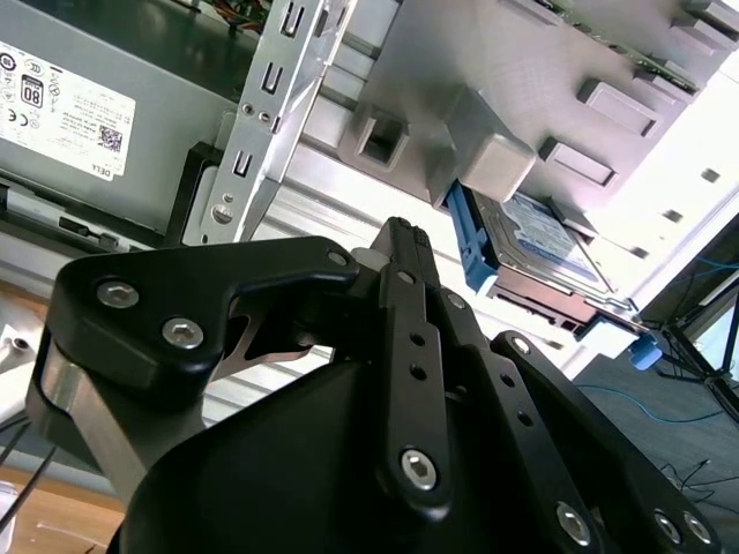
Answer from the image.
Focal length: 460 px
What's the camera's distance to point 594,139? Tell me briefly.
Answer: 342 millimetres from the camera.
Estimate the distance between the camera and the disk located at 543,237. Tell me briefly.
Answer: 295 millimetres or so.
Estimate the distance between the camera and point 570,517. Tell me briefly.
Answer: About 66 millimetres from the camera.
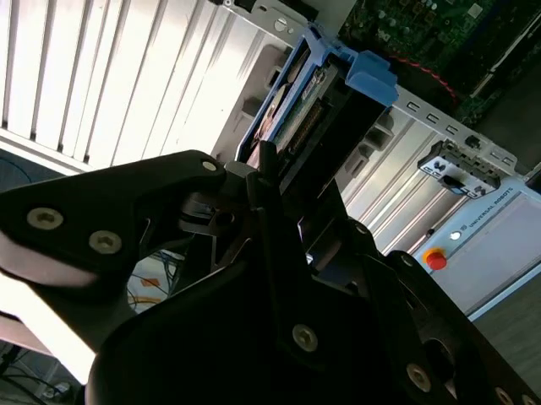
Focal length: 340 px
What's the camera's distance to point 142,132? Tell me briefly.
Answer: 492 millimetres from the camera.
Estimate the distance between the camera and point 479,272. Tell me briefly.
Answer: 591 millimetres or so.
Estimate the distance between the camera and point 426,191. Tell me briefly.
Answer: About 532 millimetres from the camera.
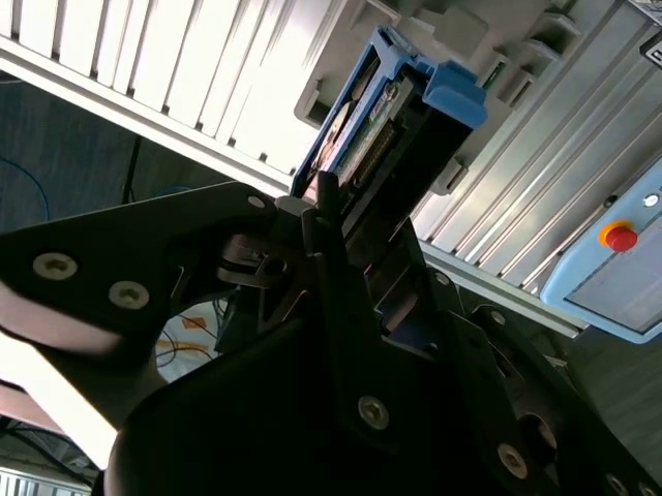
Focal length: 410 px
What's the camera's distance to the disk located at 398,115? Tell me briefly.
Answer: 133 millimetres from the camera.
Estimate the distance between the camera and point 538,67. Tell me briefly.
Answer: 411 millimetres or so.
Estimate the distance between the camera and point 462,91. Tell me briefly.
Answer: About 116 millimetres from the camera.
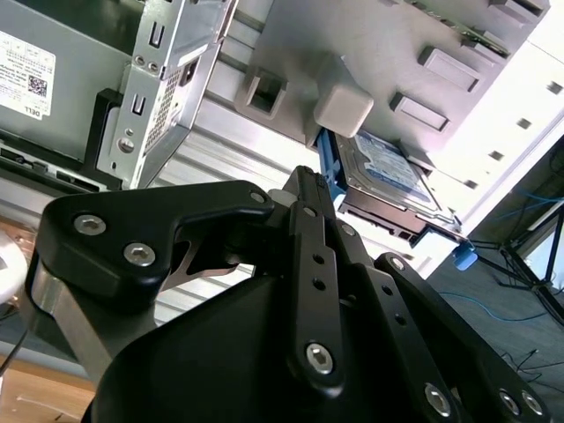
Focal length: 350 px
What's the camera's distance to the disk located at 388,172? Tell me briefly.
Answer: 279 millimetres from the camera.
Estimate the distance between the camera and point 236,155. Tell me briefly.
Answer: 389 millimetres or so.
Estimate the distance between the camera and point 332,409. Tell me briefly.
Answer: About 63 millimetres from the camera.
